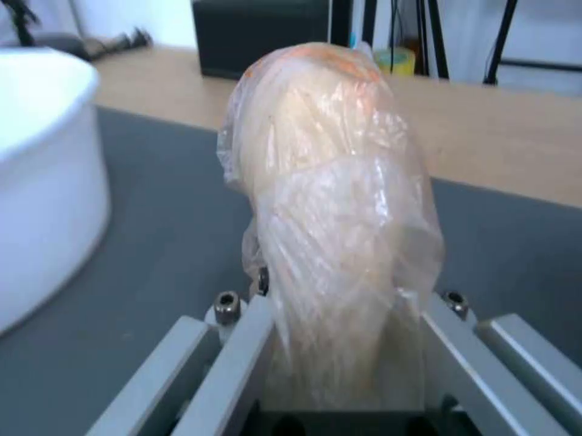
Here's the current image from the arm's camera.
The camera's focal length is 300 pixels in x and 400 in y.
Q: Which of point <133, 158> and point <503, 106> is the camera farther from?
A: point <503, 106>
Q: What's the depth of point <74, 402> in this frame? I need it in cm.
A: 18
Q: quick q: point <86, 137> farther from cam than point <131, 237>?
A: No.
